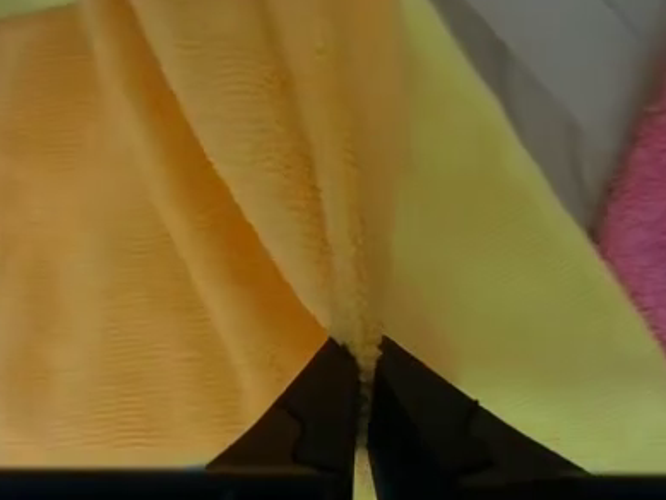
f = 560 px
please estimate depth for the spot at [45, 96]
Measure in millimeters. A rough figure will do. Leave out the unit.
175
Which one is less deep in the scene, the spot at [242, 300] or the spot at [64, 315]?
spot at [242, 300]
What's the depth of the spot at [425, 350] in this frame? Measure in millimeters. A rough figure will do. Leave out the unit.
168
